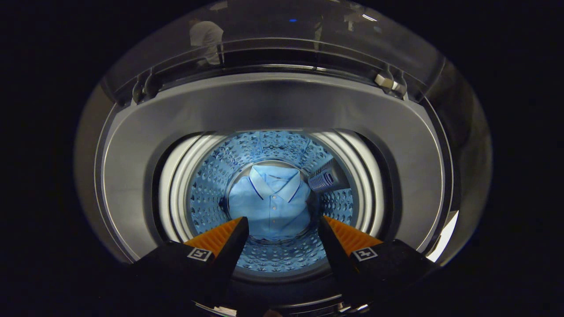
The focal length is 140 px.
So how much further back is the small ribbed panel at (324, 179) than the spot at pixel (349, 147), then? Round it. Tell me briefly.
The gap is 0.10m.

Which is farther away in this picture, the spot at pixel (294, 99) or the spot at pixel (314, 135)? Tell me briefly.
That's the spot at pixel (314, 135).

What's the camera depth reading for the washing machine at (273, 105)? Round it. Tell me briefly.
I'd estimate 0.10m.

For the spot at pixel (292, 68) and the spot at pixel (332, 167), which is farther from the camera? Tell me briefly.
The spot at pixel (332, 167) is the more distant one.

Give me the depth of the spot at pixel (339, 86). Round it. Tell me briefly.
Roughly 0.08m.

If I'm looking through this camera, how far away is the spot at pixel (395, 149)? Round it. Tell me briefly.
The spot at pixel (395, 149) sits about 0.12m away.

